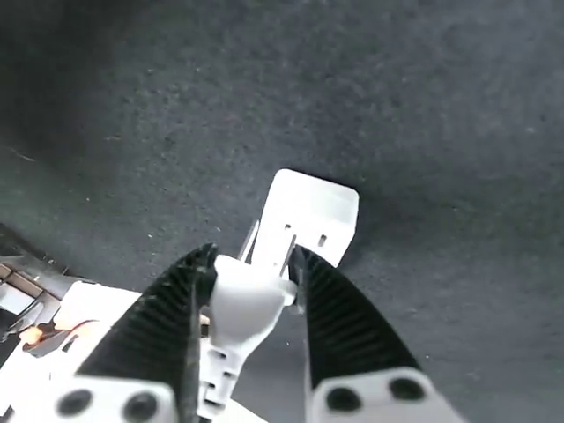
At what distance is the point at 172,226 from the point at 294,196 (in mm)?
74

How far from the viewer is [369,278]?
0.569 ft

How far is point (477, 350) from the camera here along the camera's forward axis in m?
0.192

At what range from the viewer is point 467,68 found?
10.0 cm

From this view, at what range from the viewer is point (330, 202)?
13.4 cm

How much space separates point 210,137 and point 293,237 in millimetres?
45

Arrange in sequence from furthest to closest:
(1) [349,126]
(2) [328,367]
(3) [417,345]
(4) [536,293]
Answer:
(3) [417,345] → (4) [536,293] → (1) [349,126] → (2) [328,367]

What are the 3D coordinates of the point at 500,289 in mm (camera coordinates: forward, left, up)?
(157, -87, -33)

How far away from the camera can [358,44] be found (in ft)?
0.337

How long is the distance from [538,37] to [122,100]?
0.121m

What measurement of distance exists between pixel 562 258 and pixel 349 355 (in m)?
0.097

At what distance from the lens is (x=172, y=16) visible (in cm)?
11.1

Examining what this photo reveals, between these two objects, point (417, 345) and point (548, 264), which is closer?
point (548, 264)

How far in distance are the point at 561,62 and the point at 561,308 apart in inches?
4.15

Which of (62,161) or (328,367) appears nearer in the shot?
(328,367)

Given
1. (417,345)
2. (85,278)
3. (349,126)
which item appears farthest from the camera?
(85,278)

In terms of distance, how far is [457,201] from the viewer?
0.131 meters

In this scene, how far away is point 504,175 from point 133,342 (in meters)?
0.111

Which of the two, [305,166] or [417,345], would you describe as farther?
[417,345]

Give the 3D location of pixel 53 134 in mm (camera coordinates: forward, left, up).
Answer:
(159, 88, 28)

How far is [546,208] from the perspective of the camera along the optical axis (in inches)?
4.89

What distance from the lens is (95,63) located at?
12.9cm

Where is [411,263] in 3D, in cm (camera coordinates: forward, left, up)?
(15.9, -5.3, -2.3)
